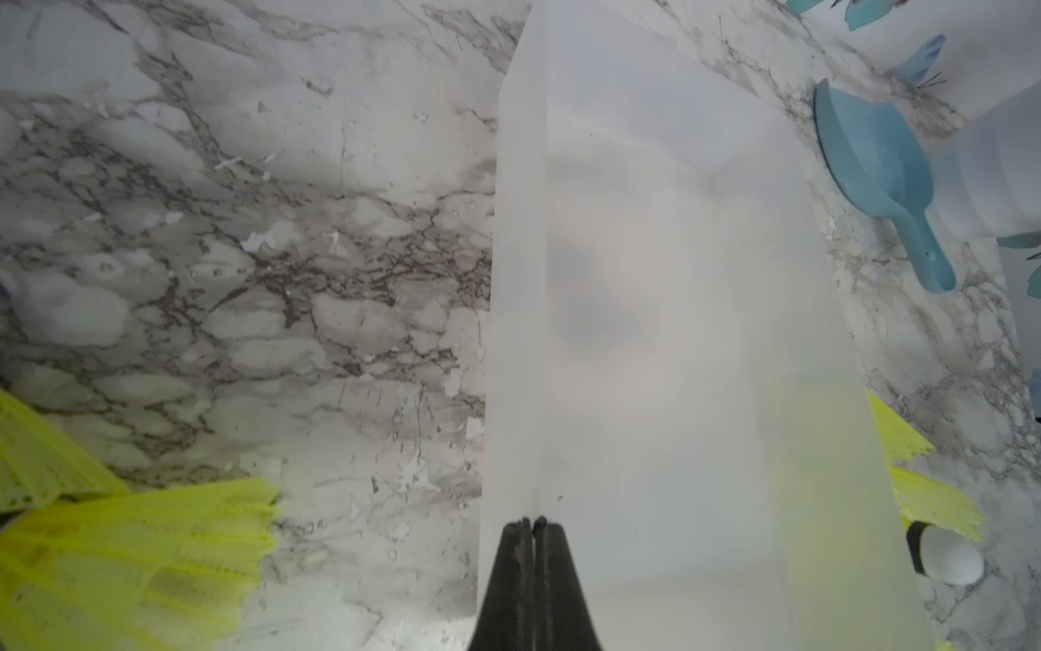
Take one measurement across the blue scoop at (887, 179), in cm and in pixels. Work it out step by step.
True span ≈ 20.0 cm
Opposite edges: (836, 90), (950, 289)
Apparent span = √((950 - 836)² + (289 - 90)²) = 229 px
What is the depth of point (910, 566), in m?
0.186
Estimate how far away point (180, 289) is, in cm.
14.2
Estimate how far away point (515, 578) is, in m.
0.072
